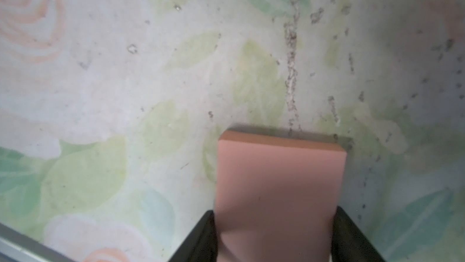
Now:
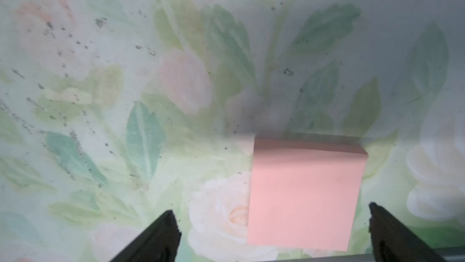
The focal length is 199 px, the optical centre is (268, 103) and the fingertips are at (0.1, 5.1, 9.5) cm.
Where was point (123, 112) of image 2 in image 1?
[421, 188]
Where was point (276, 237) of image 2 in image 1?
out of view
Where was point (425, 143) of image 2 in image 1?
out of view
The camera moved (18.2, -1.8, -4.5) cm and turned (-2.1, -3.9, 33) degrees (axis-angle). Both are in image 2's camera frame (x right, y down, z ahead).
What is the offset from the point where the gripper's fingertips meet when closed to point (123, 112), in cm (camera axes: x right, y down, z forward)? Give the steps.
In image 1: (421, 188)
Lens distortion: small
With the camera's turn undone = (421, 188) rotated by (2.1, 3.9, -33) degrees = (464, 79)
Parallax in x = 464 - 123 = 341 px
Pixels from centre = 464 - 268 = 196 px
Depth = (focal length * move right - pixels from centre * move ahead) / parallax = (199 * 18.2 - 196 * (-4.5)) / 341 = (3621.8 - (-882)) / 341 = 4503.8 / 341 = 13.2 cm
Right of the camera = (x - centre x) * depth / focal length = (123 - 268) * 13.2 / 199 = -9.6 cm
Down from the camera = (y - centre y) * depth / focal length = (112 - 103) * 13.2 / 199 = 0.6 cm
Offset = (right, down, depth) - fingertips = (-9.6, 0.6, 13.2) - (0.1, 5.1, 9.5) = (-9.7, -4.5, 3.7) cm
Between the fingers? no
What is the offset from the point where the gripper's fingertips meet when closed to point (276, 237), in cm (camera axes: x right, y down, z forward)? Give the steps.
In image 1: out of view, so can't triangulate
Depth by eye ~ 15.0 cm
Right of the camera ~ 0.6 cm
Down from the camera ~ 9.4 cm
Offset = (right, down, depth) - fingertips = (0.6, 9.4, 15.0) - (0.1, 5.1, 9.5) = (0.5, 4.3, 5.5) cm
Between the fingers? no
